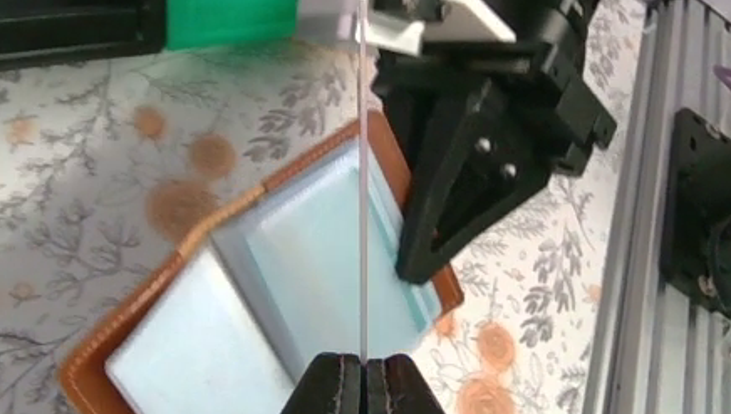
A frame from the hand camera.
real distance the point at x=703, y=138 to the point at x=619, y=133 (m): 0.092
the point at x=12, y=352 camera distance (m): 0.318
greater camera distance (the point at x=599, y=305, the point at x=173, y=175): point at x=599, y=305
camera depth of the point at x=619, y=133 (m): 0.613
the point at x=718, y=255 range from camera (m): 0.567
3D distance between the point at x=599, y=305 and the point at x=12, y=352 (m): 0.364
